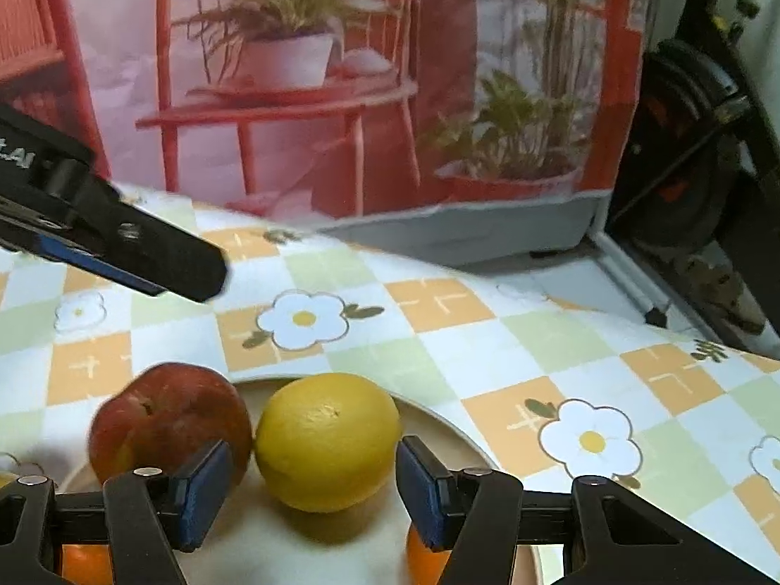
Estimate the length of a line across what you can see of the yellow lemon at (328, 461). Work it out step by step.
Physical span ≈ 5.2 cm
Opposite edges: (328, 373), (328, 512)
Span in pixels = 512 - 373 = 139 px
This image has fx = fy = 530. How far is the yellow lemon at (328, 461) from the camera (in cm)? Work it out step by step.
Depth = focal length × physical span / span in pixels = 530 × 5.2 / 139 = 19.8 cm
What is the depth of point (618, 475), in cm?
21.3
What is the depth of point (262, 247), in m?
0.382
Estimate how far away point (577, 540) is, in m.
0.071
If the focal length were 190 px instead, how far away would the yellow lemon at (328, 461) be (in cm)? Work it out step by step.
Depth = focal length × physical span / span in pixels = 190 × 5.2 / 139 = 7.1 cm
